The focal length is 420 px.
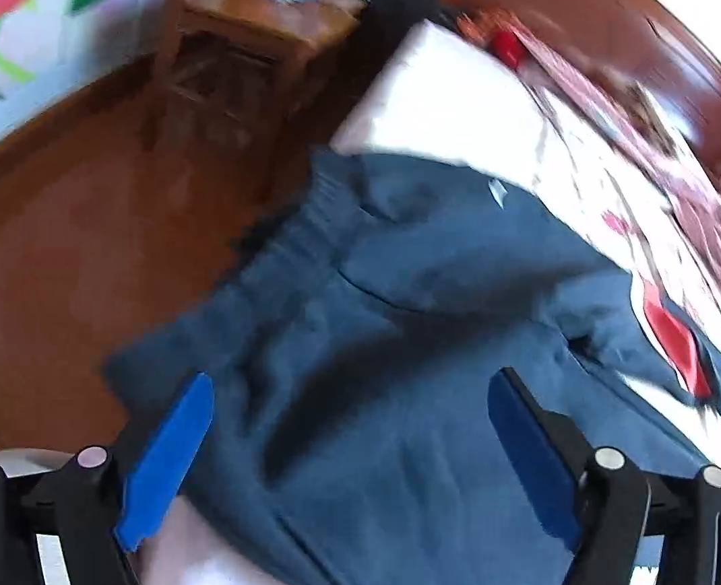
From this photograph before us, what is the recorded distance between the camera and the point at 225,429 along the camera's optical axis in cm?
16.4

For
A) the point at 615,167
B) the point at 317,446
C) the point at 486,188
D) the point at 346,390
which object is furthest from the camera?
the point at 615,167

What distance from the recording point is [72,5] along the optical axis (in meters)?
0.662

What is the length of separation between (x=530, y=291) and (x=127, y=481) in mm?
333

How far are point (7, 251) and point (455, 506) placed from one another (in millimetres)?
939

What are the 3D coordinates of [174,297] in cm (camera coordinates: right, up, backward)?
(-37.0, -1.3, -77.1)

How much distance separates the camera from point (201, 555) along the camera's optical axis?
0.142m

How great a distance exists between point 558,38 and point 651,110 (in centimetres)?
51.7

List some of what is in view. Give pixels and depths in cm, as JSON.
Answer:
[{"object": "wooden floor", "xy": [12, 254], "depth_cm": 64.9}, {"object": "bed", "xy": [457, 86], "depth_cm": 71.6}]

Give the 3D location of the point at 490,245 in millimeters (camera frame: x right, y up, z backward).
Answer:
(114, 40, -348)

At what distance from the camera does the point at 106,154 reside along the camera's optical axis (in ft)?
2.977

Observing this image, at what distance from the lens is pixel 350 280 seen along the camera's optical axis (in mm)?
251

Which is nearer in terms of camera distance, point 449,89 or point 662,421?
point 662,421

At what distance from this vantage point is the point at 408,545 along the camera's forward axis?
16.7 cm

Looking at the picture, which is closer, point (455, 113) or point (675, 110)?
point (455, 113)

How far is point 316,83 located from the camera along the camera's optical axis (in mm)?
1002

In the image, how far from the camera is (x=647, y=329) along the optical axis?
436 millimetres

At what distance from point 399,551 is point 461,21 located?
4.504 feet
